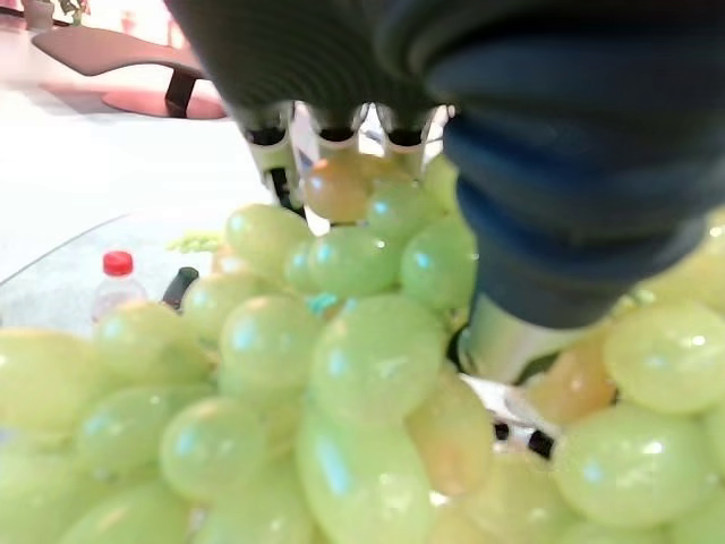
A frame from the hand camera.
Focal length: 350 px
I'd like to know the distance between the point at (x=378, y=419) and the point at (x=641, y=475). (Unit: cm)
6.1 centimetres
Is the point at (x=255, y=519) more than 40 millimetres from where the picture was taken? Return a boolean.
True
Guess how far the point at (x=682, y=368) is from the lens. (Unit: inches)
3.2 inches
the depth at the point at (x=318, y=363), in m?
0.078 metres
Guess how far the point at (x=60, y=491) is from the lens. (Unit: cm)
7.7 centimetres
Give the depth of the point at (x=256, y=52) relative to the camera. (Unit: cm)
7.2 centimetres
